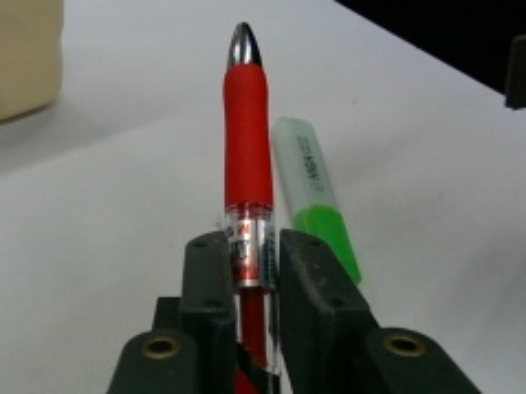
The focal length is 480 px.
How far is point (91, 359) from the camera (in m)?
0.173
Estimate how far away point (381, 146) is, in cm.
31.8
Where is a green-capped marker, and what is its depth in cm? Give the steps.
Position in the image: (309, 197)
Edges: (292, 209), (334, 195)
Apparent size = sqrt((334 - 292)^2 + (209 - 195)^2) = 44 px
Physical size: about 2.4 cm
Depth = focal length * physical size / apparent size = 480 * 2.4 / 44 = 26.2 cm
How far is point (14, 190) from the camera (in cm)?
22.0
